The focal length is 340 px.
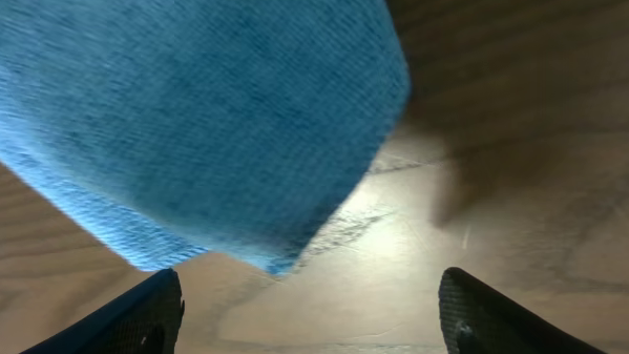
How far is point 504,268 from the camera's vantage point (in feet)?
0.359

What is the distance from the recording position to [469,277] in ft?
0.282

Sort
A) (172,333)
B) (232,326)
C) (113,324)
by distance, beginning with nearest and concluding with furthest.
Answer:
(113,324), (172,333), (232,326)

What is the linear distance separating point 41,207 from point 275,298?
105mm

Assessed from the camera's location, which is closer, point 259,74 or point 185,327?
point 259,74

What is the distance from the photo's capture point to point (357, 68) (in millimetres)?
73

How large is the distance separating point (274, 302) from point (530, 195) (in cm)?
9.7

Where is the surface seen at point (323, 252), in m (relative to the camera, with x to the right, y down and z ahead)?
(0.003, 0.027, 0.120)

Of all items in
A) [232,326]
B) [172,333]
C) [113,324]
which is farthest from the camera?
[232,326]

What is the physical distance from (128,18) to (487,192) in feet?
0.334

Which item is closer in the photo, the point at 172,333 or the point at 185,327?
the point at 172,333

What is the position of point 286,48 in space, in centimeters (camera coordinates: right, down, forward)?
(-0.6, -2.7, 7.2)

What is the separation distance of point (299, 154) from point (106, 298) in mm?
141

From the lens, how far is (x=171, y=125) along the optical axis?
0.073m

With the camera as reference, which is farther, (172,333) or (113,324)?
(172,333)

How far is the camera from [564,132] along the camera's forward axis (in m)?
0.088

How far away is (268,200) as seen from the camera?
76 millimetres

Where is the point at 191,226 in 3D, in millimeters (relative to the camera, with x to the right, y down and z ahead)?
(-28, 11, 77)

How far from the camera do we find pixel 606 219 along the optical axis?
3.78 inches

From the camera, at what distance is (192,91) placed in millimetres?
73

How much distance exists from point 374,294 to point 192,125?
0.089 m

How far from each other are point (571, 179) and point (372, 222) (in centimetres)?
5.6

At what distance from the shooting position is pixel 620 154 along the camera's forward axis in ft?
0.288
